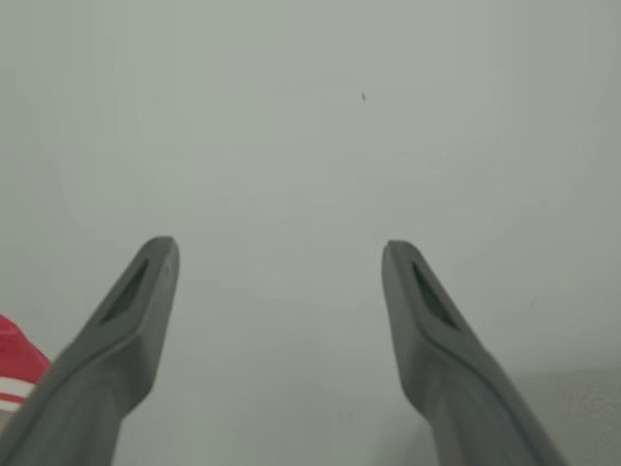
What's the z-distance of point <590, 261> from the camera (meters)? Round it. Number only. 0.59
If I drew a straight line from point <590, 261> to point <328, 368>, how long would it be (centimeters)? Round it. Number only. 32
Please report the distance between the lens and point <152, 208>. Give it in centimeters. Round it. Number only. 59
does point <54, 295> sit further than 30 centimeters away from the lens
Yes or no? yes
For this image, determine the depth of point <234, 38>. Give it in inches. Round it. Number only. 21
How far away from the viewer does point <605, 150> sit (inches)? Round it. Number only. 22
